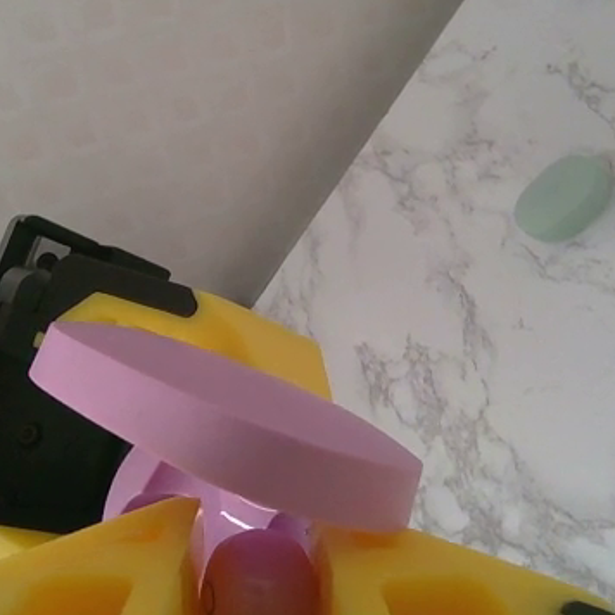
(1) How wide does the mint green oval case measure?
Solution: 1.8 in.
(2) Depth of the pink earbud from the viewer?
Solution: 3.1 in.
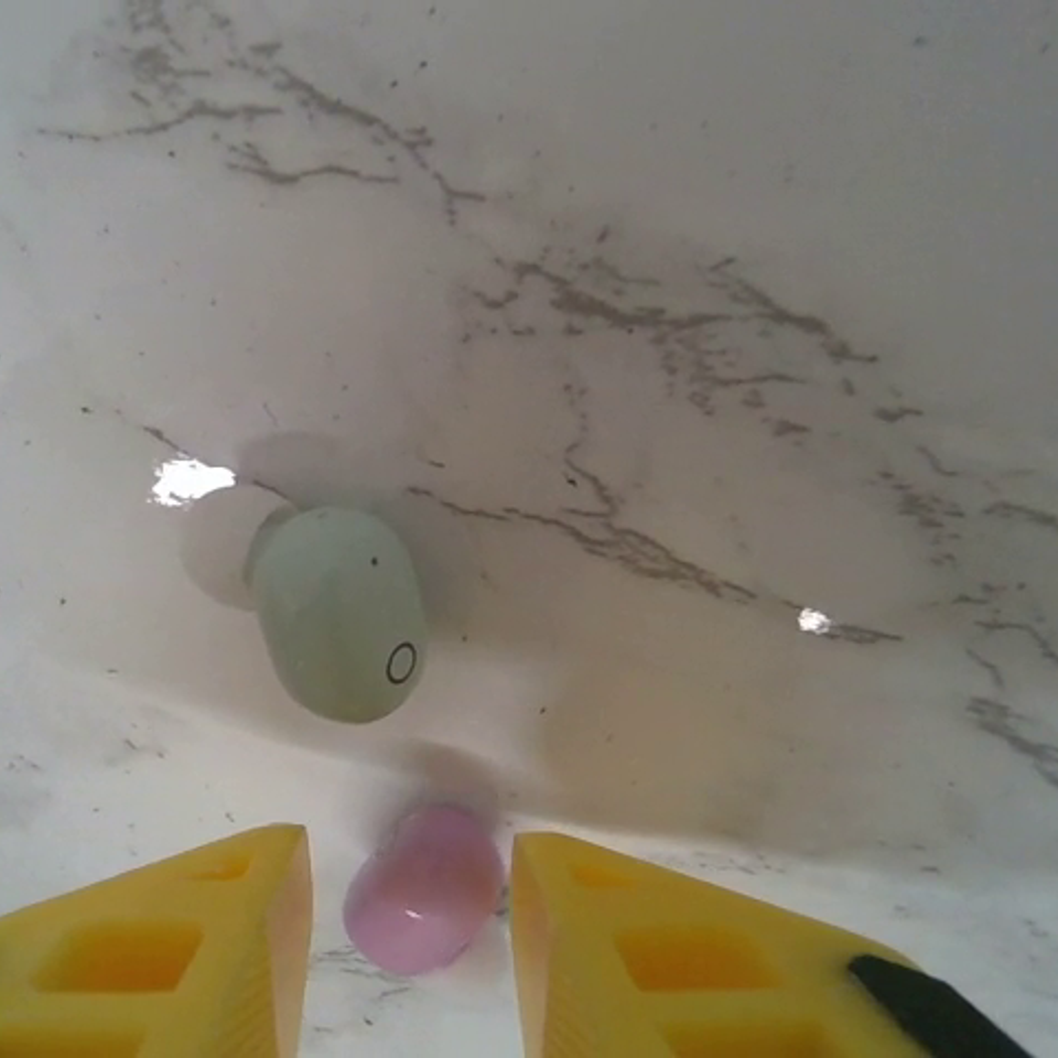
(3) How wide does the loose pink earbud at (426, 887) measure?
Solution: 0.8 in.
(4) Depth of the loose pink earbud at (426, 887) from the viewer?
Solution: 3.7 in.
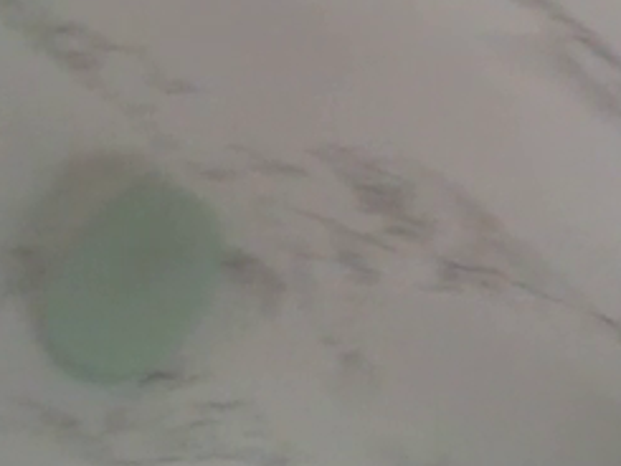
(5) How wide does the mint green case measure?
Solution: 1.8 in.
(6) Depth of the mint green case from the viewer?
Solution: 11.9 in.
